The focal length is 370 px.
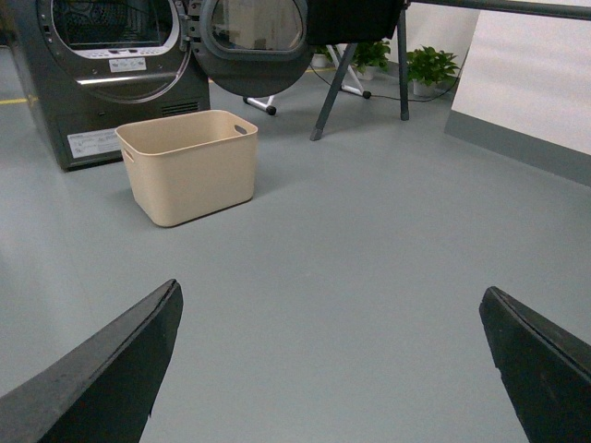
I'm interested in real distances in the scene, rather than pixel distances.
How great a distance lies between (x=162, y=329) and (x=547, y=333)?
87 millimetres

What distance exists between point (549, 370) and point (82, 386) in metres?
0.091

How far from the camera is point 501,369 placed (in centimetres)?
9.1

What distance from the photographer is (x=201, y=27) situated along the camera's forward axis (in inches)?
50.90

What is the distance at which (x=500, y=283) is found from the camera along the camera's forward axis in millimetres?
971

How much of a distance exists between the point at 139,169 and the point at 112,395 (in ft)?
3.308

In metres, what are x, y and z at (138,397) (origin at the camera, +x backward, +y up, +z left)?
(-0.080, -0.037, 0.034)

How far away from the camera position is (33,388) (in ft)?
0.205

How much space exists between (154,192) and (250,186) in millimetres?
312

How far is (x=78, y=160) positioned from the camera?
1300 millimetres

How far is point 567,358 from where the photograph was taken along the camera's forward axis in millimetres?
72

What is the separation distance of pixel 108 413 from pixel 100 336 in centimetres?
1.5

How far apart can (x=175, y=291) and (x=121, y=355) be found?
0.027 metres

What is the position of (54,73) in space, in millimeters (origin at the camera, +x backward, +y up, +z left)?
(-1147, 483, 755)

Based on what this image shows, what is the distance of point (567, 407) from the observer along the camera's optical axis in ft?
0.239

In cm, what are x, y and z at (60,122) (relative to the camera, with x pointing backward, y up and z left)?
(-121.3, 34.8, 78.0)

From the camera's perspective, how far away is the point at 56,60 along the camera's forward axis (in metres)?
1.138

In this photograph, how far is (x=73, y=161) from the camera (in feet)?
4.250
